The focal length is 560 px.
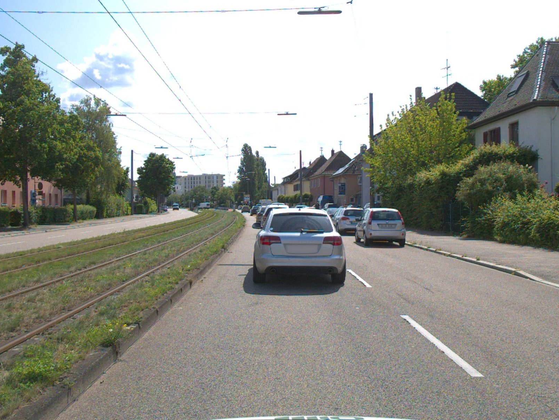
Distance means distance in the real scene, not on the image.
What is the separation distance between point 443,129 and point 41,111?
30.0 meters

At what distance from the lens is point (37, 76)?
44.1m

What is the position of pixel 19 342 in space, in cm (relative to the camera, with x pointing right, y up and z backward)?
(-265, -128, -580)

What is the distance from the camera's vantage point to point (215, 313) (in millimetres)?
8160

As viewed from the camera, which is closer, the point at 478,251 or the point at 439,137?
the point at 478,251

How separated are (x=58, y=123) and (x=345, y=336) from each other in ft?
143

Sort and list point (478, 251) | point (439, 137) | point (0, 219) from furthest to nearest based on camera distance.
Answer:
1. point (0, 219)
2. point (439, 137)
3. point (478, 251)

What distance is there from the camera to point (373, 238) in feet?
75.2

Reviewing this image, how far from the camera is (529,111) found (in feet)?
106

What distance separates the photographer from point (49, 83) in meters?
45.0

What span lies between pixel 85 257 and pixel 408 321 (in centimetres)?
1029

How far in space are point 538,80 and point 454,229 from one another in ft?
32.6

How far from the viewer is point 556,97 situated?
31404mm

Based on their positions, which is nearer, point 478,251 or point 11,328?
point 11,328

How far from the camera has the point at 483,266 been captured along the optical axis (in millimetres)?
14675

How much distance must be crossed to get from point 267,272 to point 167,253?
6399 mm

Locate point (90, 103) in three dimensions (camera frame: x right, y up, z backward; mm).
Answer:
(-24920, 13445, -74863)

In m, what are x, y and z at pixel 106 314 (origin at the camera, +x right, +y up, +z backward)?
(-2.12, -1.22, -6.92)

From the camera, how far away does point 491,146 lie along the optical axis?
103 feet

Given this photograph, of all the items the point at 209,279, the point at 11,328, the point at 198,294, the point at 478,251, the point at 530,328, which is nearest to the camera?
the point at 11,328

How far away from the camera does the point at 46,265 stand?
43.2 feet

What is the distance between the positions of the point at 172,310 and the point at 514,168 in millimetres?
22266
